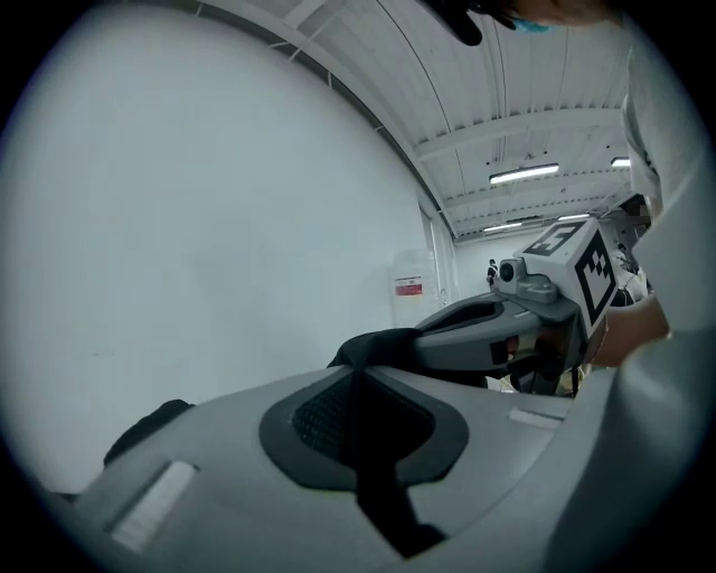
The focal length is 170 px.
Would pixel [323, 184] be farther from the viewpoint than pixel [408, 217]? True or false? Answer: false
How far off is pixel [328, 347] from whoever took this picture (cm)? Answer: The camera is 65 cm from pixel [328, 347].
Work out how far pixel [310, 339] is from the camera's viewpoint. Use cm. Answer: Its depth is about 59 cm.
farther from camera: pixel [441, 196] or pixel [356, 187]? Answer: Farther: pixel [441, 196]
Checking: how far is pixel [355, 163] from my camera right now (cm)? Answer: 99 cm or so.
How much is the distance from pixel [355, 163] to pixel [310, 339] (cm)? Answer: Roughly 110 cm in a straight line.
